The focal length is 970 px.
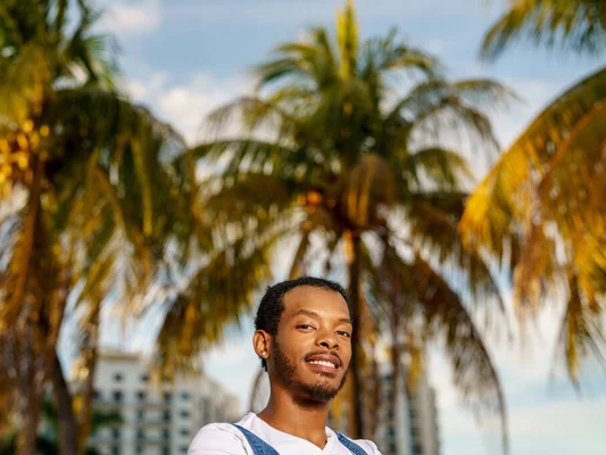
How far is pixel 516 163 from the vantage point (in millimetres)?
9312

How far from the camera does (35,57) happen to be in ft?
33.7

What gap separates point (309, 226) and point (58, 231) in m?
3.09

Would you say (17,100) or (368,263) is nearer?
(17,100)

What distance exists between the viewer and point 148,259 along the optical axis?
1127cm

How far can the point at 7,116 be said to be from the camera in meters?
10.2

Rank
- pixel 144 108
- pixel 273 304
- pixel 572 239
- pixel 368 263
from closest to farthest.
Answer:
1. pixel 273 304
2. pixel 572 239
3. pixel 144 108
4. pixel 368 263

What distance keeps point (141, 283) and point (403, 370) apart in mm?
3435

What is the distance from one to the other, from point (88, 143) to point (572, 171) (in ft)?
18.9

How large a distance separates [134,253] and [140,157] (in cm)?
110

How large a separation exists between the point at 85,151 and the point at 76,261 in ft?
4.68

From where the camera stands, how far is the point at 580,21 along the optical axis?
10.5 metres

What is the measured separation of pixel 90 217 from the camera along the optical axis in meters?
10.8

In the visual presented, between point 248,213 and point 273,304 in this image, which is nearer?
point 273,304

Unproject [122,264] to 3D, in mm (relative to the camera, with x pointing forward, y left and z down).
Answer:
(10940, 2041, 417)

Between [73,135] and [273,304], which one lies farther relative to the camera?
[73,135]

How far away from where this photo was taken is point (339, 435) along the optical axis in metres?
2.44

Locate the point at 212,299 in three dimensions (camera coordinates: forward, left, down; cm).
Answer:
(1286, 121, 96)

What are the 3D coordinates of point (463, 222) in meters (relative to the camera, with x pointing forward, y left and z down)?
(10.22, -1.68, -0.05)

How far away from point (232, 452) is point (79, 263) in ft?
29.8

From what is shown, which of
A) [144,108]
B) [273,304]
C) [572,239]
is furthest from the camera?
[144,108]

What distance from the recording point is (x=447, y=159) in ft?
43.5

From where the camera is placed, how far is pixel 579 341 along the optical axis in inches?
355
